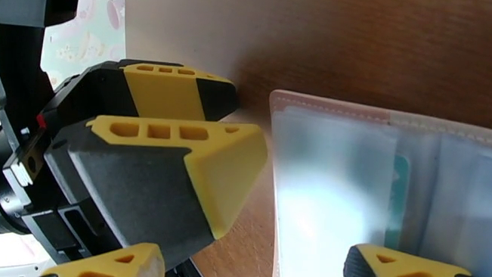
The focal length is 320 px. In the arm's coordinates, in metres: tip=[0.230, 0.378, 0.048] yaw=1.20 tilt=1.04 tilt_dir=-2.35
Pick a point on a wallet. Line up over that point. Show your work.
Wallet: at (474, 197)
Where the gripper would land: (352, 218)
Error right in the image ≈ 0.045 m
Error up in the image ≈ 0.023 m
Image right, in the arm's axes = (cos(yaw), sin(yaw)) = (cos(1.20), sin(1.20)) = (0.362, 0.932)
Image up, in the arm's axes = (-sin(yaw), cos(yaw)) = (-0.932, 0.362)
Move = error right × image right + error up × image up = 0.045 × (0.362, 0.932) + 0.023 × (-0.932, 0.362) = (-0.005, 0.050) m
Target = tip + move = (0.230, 0.378) + (-0.005, 0.050) = (0.225, 0.428) m
Length of the move = √((-0.005)² + 0.050²) = 0.050 m
Lined up to begin with (within 0.02 m)? 0.050 ≥ 0.02, so no
